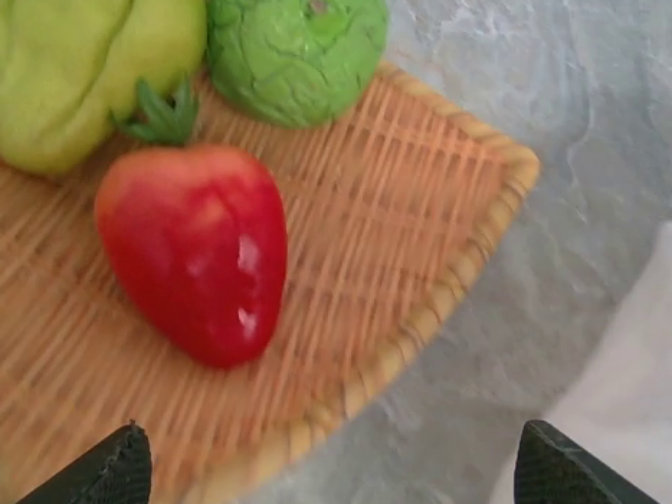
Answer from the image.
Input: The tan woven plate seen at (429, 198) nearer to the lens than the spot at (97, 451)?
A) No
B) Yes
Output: A
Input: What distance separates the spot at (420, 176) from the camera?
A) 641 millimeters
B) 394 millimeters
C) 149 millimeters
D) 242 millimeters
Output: D
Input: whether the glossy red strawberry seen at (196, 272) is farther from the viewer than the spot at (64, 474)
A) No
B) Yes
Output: B
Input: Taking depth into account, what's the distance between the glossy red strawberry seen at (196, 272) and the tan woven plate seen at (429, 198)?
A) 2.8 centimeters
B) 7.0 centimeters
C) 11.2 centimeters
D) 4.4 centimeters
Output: C
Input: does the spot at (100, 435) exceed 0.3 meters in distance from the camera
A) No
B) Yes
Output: A
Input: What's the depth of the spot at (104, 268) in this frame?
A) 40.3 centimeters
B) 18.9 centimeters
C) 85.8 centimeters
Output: B
